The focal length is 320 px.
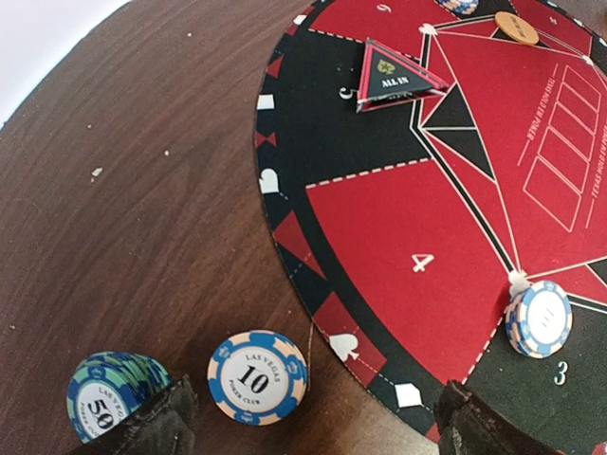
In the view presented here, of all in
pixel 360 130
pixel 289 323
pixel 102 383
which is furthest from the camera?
pixel 360 130

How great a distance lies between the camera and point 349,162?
0.176 metres

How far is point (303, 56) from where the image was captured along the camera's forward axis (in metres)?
0.202

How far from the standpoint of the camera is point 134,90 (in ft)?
0.661

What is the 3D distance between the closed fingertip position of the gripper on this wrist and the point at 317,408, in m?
0.056

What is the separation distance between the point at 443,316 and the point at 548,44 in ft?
0.981

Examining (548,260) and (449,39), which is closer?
(548,260)

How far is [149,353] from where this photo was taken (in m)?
0.148

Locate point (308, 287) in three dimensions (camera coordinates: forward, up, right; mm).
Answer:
(156, -25, -2)

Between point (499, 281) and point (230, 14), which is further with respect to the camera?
point (230, 14)

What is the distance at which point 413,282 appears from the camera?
15.6 centimetres

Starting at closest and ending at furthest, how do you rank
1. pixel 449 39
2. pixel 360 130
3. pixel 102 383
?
pixel 102 383 < pixel 360 130 < pixel 449 39

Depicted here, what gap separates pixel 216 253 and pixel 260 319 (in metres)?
0.042

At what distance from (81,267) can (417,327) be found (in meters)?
0.198

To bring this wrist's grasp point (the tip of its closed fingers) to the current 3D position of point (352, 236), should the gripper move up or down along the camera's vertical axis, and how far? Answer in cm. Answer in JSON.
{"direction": "up", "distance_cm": 5.3}

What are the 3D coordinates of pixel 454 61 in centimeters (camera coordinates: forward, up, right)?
(20.4, 13.5, 10.9)

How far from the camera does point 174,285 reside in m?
0.159

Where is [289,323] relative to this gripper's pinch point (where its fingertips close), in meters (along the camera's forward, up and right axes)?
(0.060, 0.010, -0.012)

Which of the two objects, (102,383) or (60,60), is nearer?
(102,383)

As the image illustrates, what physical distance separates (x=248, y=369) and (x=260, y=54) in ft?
0.681

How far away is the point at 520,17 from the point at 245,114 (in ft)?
1.000

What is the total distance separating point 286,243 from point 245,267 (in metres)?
0.025

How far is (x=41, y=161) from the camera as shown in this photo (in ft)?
0.612

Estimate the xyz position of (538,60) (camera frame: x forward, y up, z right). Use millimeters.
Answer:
(210, 161, 206)

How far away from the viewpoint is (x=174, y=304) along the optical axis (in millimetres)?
156

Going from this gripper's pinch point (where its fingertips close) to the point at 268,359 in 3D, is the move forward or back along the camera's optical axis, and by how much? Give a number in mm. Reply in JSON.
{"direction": "forward", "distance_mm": 30}

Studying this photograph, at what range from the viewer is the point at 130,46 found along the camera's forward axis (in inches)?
8.65
